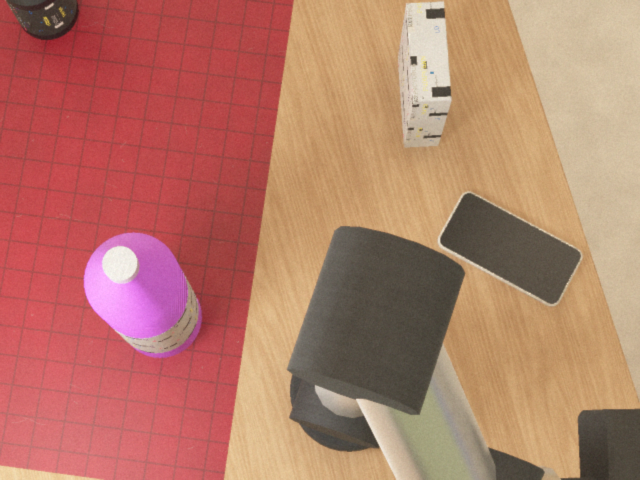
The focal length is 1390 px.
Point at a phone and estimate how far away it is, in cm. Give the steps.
Position in the image: (510, 249)
Edge pixels: (450, 216), (569, 280)
Size in the image = sqrt((569 - 450)**2 + (280 - 216)**2) = 135 px
Physical size ~ 14.6 cm
Distance from the camera = focal length * physical size / size in the image = 1390 * 14.6 / 135 = 150.3 cm
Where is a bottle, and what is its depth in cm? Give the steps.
Position in the image: (143, 294)
Edge pixels: (112, 327), (177, 262)
Size in the image = sqrt((177 - 112)**2 + (327 - 262)**2) = 92 px
Physical size ~ 8.4 cm
Distance from the camera = focal length * physical size / size in the image = 1390 * 8.4 / 92 = 126.9 cm
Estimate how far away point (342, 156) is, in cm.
154.2
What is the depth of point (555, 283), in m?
1.503
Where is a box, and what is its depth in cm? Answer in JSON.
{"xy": [424, 74], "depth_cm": 138.5}
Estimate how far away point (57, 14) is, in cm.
151.5
